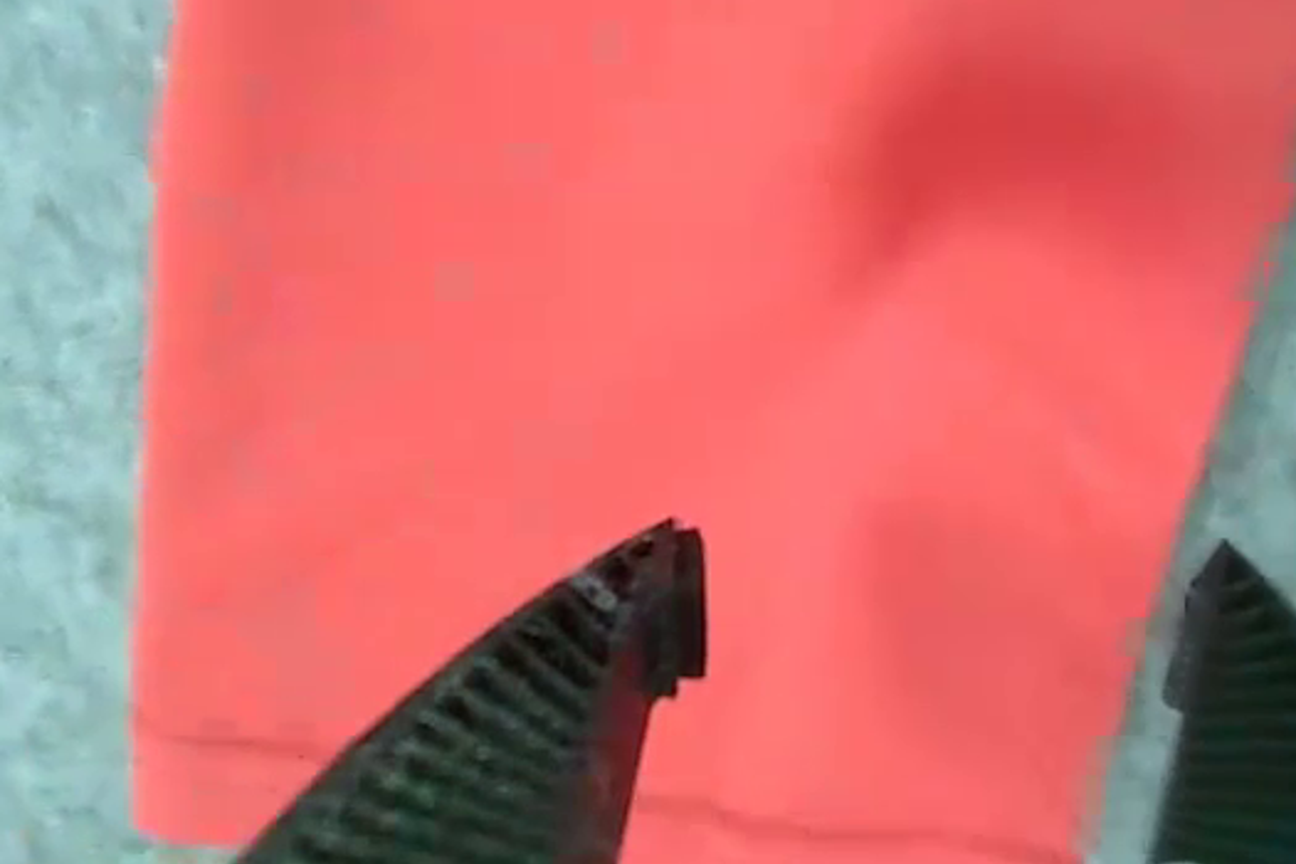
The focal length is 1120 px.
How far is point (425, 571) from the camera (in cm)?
19.6
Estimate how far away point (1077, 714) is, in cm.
19.8
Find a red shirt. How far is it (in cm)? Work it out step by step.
Pixel: (717, 272)
Opposite edges: (155, 303), (1219, 406)
Size in the image = √((1219 - 155)² + (406 - 303)²) = 1069 px
Physical size ≈ 17.1 cm
Depth = focal length × physical size / size in the image = 1120 × 17.1 / 1069 = 17.9 cm
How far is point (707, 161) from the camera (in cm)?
16.6
